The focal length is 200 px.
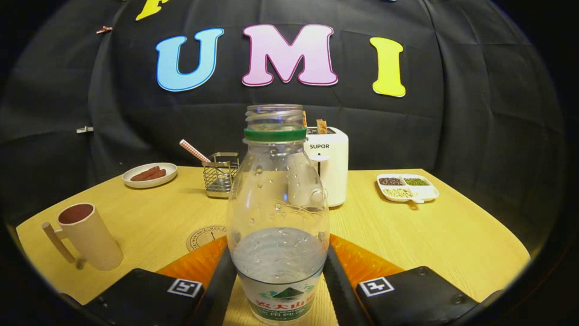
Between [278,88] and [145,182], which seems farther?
[278,88]

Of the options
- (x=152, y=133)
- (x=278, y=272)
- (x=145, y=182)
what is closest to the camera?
(x=278, y=272)

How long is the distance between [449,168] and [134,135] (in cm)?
152.0

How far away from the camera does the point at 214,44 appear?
59.3 cm

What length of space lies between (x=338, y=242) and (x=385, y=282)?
60 millimetres

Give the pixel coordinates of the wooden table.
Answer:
(434,235)

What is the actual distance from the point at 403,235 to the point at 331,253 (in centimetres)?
25.6

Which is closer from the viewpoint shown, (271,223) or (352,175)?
(271,223)

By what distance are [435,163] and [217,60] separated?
1.05 m

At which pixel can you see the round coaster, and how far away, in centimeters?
(203, 236), 29.3 centimeters

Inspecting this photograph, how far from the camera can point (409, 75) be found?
2.058 feet

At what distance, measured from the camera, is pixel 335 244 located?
124 mm

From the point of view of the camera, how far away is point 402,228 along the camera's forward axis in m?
0.30

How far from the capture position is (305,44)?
23.59 inches

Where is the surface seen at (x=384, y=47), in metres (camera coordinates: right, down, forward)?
(0.391, -0.529, 0.596)

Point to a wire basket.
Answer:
[220,174]

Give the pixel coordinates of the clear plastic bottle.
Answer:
[278,217]

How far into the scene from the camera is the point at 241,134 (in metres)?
0.70

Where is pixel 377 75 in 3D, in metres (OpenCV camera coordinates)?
(0.341, -0.379, 0.634)

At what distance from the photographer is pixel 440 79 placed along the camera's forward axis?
62.2 cm

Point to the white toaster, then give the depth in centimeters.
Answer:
(327, 172), 37.0 centimeters

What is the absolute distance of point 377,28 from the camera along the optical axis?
570 millimetres
